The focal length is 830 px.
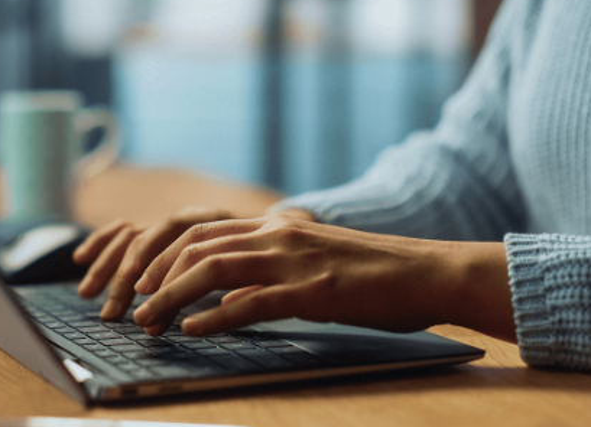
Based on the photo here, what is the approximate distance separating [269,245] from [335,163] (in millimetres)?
3114

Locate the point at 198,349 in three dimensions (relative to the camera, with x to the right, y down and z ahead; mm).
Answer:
(-58, 82, 502)

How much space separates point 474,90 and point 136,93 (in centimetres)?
263

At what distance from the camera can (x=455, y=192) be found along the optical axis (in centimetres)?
89

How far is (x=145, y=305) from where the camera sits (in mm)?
502

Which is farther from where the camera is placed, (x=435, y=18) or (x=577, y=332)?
(x=435, y=18)

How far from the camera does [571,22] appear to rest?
2.83ft

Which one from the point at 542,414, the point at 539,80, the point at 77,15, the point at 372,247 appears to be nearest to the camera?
the point at 542,414

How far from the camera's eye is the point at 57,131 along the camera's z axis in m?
1.09

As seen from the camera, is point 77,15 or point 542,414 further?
point 77,15

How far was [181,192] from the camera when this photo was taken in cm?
148

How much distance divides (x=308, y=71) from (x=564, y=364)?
3.08 m

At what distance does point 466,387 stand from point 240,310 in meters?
0.14

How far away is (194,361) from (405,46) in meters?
3.32

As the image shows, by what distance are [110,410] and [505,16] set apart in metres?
0.77

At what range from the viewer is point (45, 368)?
44 cm

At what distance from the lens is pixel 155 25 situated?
3.37 meters

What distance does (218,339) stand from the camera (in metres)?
0.53

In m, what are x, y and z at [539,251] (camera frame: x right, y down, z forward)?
(0.15, 0.02, 0.53)

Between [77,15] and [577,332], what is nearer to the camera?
[577,332]

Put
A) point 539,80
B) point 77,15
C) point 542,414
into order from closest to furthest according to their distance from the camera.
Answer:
1. point 542,414
2. point 539,80
3. point 77,15

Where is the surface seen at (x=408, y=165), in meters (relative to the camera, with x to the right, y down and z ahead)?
(0.12, -0.05, 0.89)

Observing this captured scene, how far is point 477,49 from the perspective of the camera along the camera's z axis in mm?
3526
